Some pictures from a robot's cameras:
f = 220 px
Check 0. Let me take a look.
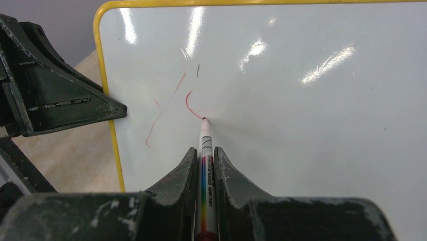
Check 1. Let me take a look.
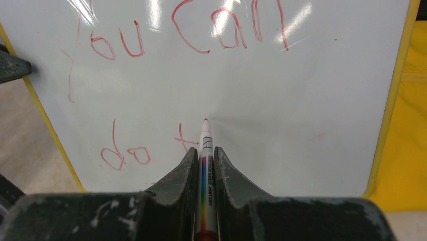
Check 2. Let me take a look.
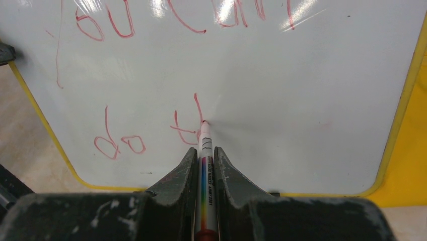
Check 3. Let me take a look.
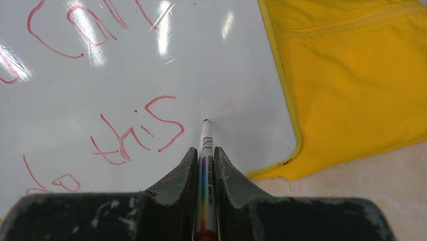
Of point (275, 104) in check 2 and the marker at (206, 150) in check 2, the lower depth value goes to the marker at (206, 150) in check 2.
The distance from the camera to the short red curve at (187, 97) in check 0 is 20 cm.
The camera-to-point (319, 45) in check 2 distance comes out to 16 cm.
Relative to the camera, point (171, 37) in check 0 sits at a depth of 18 cm.
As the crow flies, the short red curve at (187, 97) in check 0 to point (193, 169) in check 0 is 11 cm.
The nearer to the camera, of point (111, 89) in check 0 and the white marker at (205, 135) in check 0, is the white marker at (205, 135) in check 0.
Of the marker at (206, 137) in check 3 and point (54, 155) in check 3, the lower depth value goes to the marker at (206, 137) in check 3.
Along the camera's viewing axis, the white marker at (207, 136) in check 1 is 17 cm out.
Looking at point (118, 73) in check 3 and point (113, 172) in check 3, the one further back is point (113, 172) in check 3.
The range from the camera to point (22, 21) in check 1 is 20 cm.
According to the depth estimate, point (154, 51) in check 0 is 19 cm from the camera.
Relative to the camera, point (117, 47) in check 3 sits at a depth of 17 cm.
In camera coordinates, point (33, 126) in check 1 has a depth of 42 cm.
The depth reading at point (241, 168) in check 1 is 23 cm.
